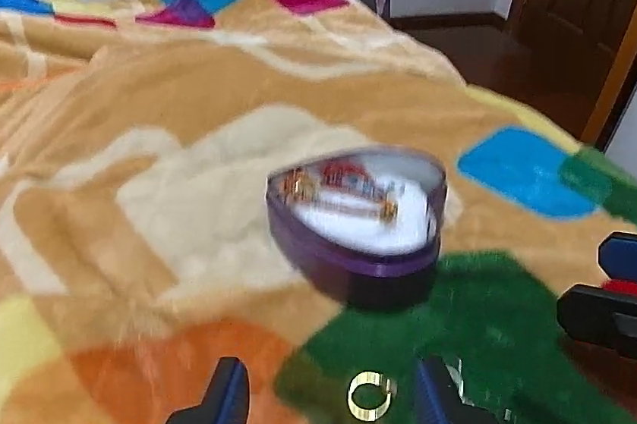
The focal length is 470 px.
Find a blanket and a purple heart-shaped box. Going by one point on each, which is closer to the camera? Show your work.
Blanket: pixel (67, 247), depth ≈ 23.7 cm
Purple heart-shaped box: pixel (389, 268), depth ≈ 21.0 cm
Depths: 21.0 < 23.7
Closer to the camera: purple heart-shaped box
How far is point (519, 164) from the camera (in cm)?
31.9
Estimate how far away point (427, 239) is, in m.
0.21
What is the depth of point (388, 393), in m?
0.20
